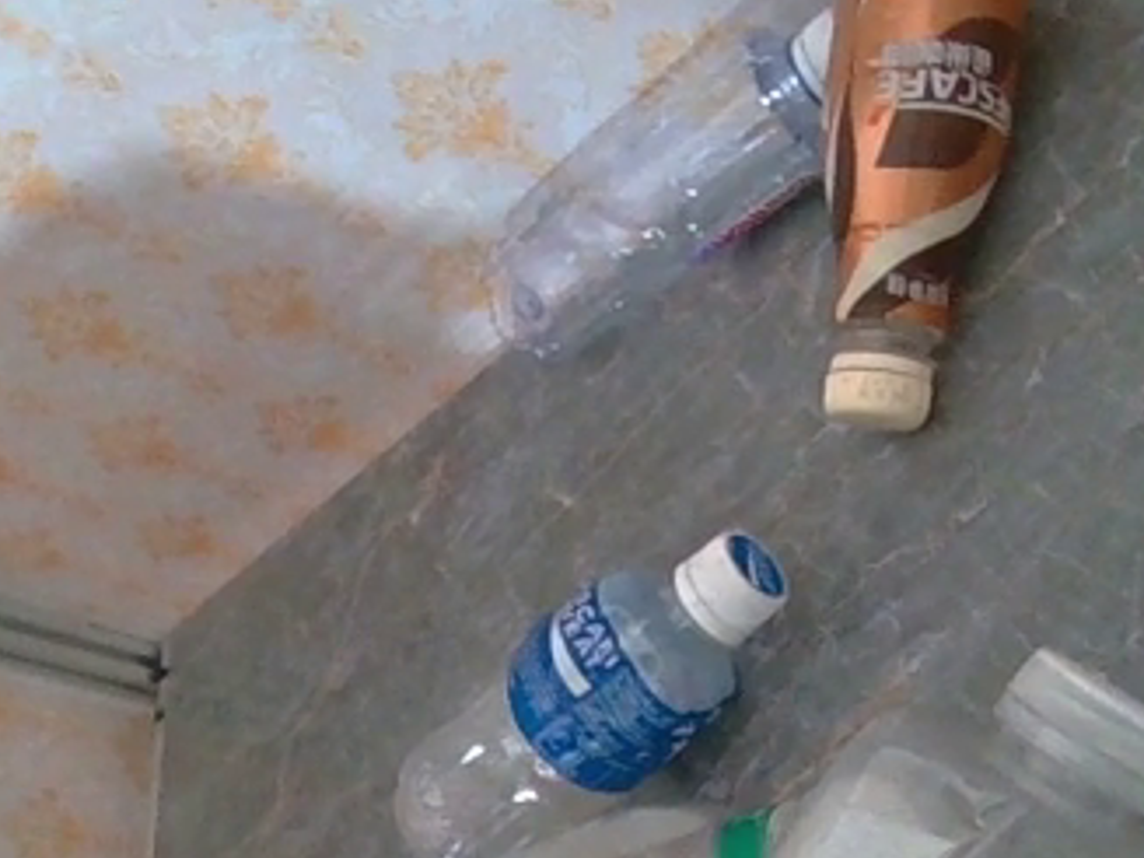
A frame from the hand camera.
- Disregarding distance from the camera, which is smaller: the red-and-gold labelled bottle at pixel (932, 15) or the white cap at pixel (729, 586)?
1: the red-and-gold labelled bottle
2: the white cap
- 2
- In the picture, is the white cap at pixel (729, 586) further left or further right than the red-and-gold labelled bottle?
1: left
2: right
- 1
- On screen, must the red-and-gold labelled bottle move down or up to reach the white cap at pixel (729, 586)?
1: up
2: down
- 2
